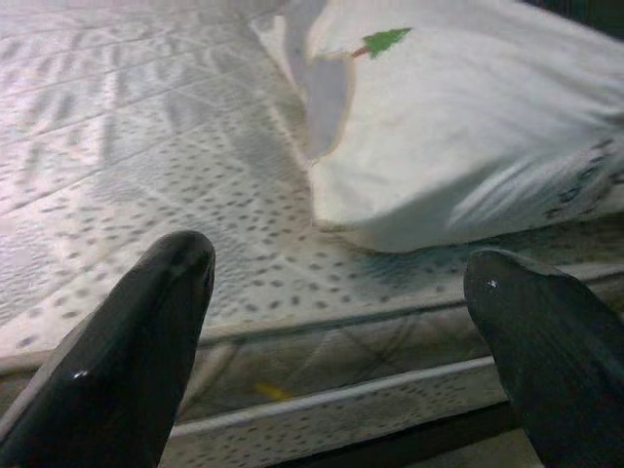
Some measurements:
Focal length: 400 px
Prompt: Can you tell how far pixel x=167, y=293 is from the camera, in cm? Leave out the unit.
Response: 7.2

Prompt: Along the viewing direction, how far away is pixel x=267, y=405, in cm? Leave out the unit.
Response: 29.8

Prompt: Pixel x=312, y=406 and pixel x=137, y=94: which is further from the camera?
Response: pixel x=137, y=94

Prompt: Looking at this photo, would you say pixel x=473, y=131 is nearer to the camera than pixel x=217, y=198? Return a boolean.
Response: true

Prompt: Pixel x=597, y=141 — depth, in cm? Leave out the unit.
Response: 28.1

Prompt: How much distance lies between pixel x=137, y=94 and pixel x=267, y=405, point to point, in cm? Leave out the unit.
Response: 43.4

